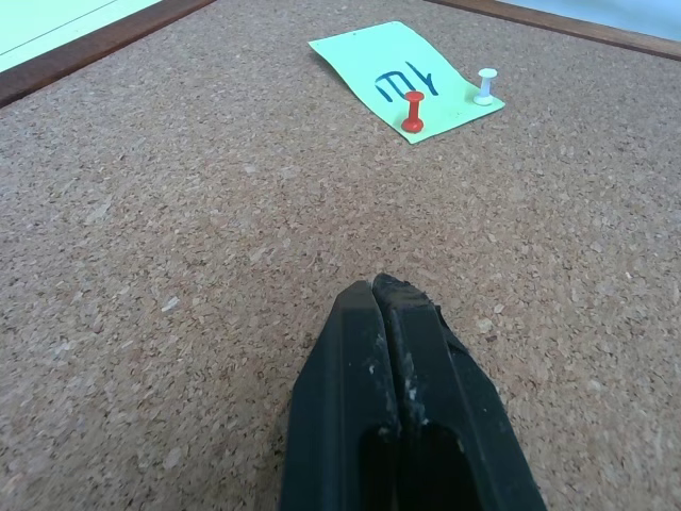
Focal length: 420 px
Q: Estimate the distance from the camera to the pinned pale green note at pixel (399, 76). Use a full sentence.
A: The camera sees the pinned pale green note at pixel (399, 76) at a depth of 0.178 m.
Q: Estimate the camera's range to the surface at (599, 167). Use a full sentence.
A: By my estimate, the surface at (599, 167) is 0.147 m from the camera.
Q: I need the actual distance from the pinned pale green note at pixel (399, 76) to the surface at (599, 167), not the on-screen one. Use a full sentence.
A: In the real scene, the pinned pale green note at pixel (399, 76) and the surface at (599, 167) are separated by 0.087 m, point to point.
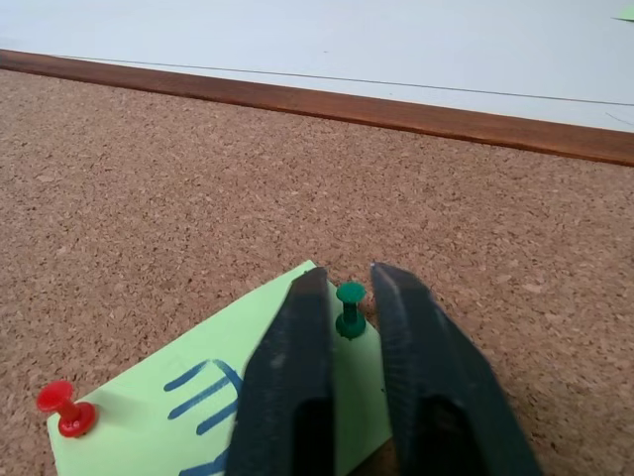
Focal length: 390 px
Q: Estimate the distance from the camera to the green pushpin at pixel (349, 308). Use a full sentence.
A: The camera sees the green pushpin at pixel (349, 308) at a depth of 0.097 m.
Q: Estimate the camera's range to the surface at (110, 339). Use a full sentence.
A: By my estimate, the surface at (110, 339) is 0.105 m from the camera.
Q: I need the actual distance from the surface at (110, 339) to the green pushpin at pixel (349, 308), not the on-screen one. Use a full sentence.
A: In the real scene, the surface at (110, 339) and the green pushpin at pixel (349, 308) are separated by 0.065 m, point to point.
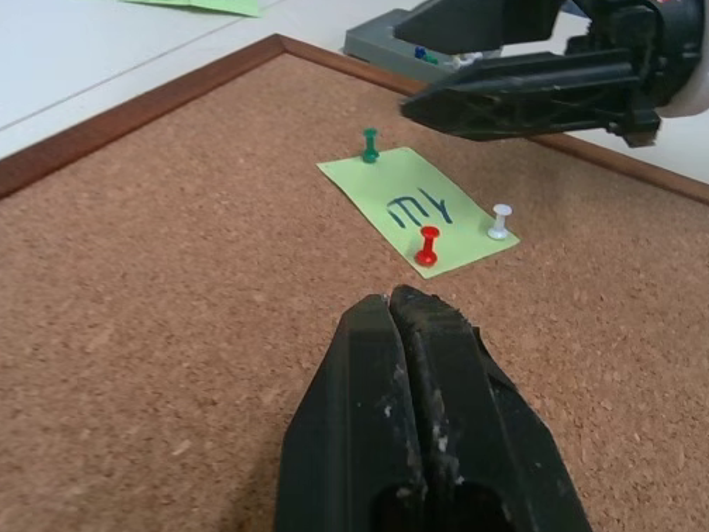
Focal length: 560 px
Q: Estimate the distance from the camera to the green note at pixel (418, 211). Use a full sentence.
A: The camera sees the green note at pixel (418, 211) at a depth of 0.221 m.
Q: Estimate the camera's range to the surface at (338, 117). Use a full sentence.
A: By my estimate, the surface at (338, 117) is 0.272 m from the camera.
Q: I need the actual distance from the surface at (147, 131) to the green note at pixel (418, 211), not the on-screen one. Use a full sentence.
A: In the real scene, the surface at (147, 131) and the green note at pixel (418, 211) are separated by 0.120 m, point to point.
